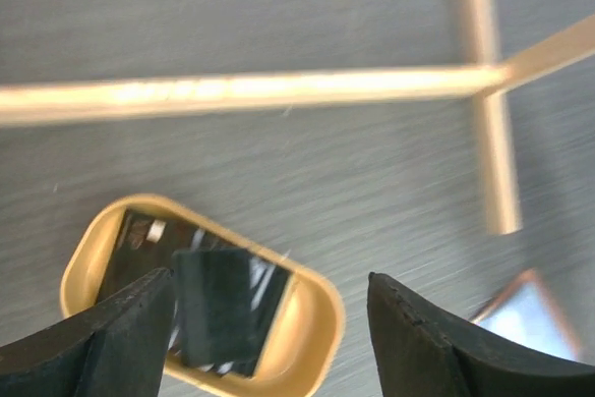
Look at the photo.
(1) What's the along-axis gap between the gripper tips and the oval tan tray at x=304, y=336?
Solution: That'd be 0.07 metres.
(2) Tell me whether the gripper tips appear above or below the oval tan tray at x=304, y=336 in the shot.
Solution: The gripper tips appear above the oval tan tray at x=304, y=336 in the shot.
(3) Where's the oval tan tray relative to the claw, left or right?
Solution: Right!
